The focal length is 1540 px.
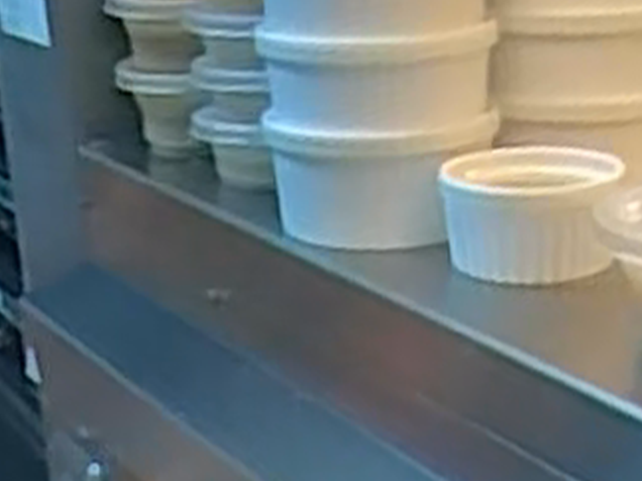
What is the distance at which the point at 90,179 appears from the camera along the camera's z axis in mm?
698

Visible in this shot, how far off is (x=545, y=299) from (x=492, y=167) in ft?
0.20

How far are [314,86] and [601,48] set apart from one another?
0.345 ft

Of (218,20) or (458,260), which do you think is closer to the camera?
(458,260)

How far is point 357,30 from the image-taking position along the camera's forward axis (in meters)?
0.50

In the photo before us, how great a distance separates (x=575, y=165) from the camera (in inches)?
19.67

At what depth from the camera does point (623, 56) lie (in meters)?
0.54

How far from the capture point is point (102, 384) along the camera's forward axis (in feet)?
2.04

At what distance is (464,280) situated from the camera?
488mm

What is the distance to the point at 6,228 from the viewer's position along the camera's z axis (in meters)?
1.45

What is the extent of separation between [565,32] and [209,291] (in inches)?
6.68

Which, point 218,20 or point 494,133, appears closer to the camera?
point 494,133

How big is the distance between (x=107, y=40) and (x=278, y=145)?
7.32 inches

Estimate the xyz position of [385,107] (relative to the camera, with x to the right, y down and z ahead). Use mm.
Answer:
(21, -43, 500)

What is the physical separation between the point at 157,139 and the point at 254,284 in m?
0.13

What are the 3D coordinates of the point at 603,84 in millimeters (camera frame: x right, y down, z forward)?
(99, -55, 538)

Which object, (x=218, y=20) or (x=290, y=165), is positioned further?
(x=218, y=20)

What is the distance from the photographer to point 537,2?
0.54 meters

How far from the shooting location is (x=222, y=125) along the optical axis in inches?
23.97

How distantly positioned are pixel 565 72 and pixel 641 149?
40mm

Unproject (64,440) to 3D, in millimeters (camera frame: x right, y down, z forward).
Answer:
(-129, 101, 783)
